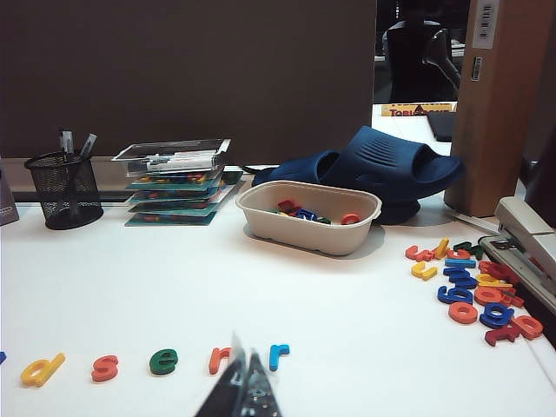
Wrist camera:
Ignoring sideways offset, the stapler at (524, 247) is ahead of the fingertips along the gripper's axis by 0.271 m.
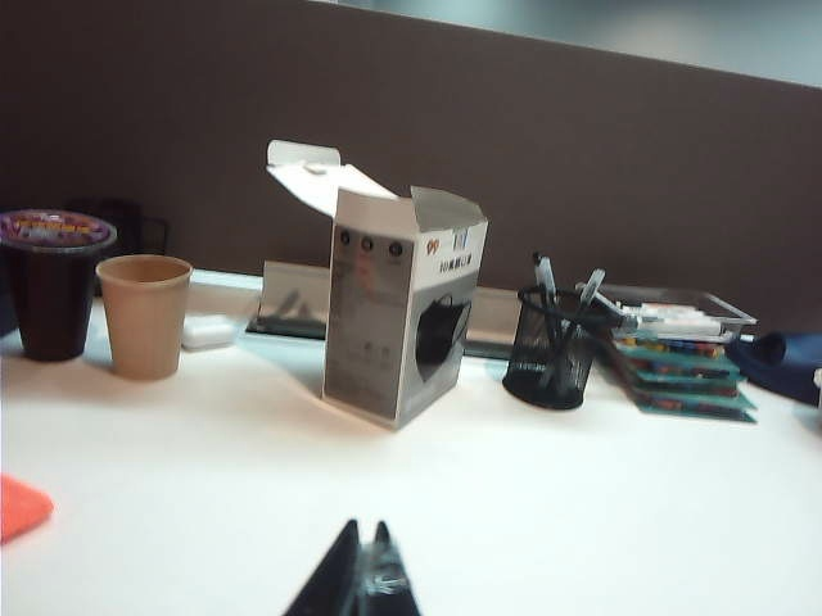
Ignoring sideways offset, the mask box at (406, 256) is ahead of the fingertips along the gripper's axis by 0.344 m.
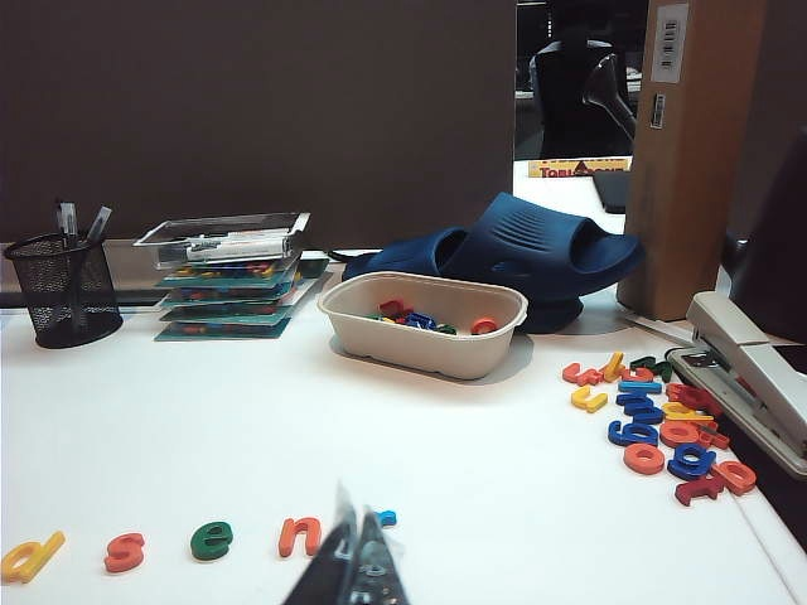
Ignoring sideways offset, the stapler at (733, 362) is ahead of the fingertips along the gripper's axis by 0.271 m.
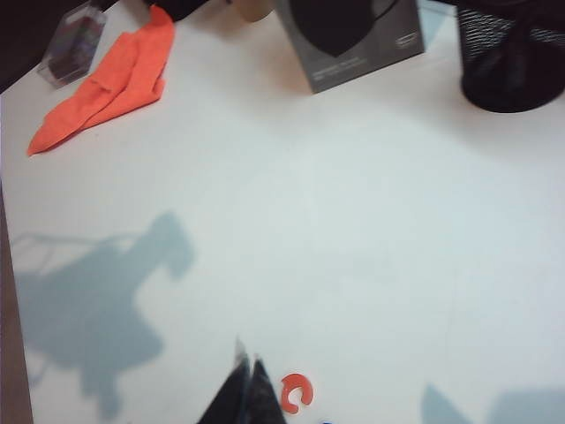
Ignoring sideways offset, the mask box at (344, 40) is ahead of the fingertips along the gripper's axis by 0.356 m.
